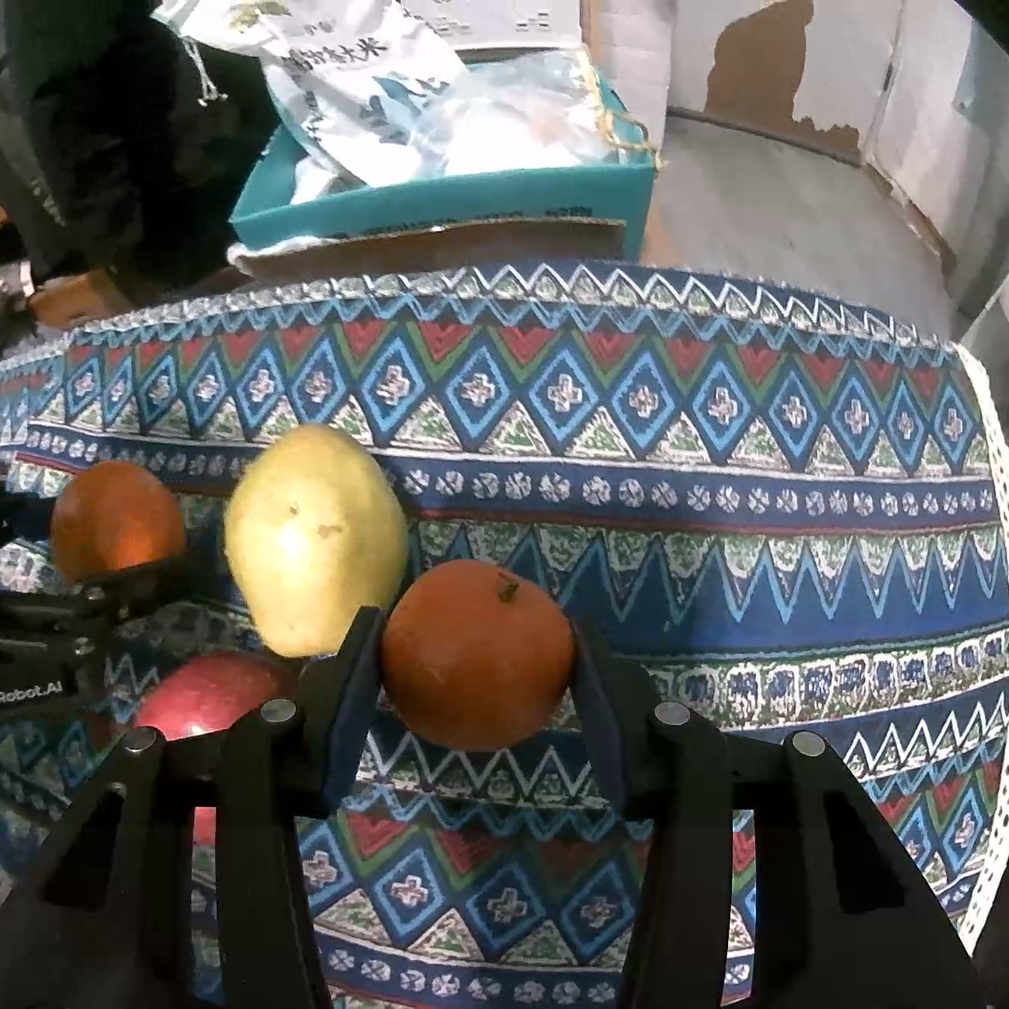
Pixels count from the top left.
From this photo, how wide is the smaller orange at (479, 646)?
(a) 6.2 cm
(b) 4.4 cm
b
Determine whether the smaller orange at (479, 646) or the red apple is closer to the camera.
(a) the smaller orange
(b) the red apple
a
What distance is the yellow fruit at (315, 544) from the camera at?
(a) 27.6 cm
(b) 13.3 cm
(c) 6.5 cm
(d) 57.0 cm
b
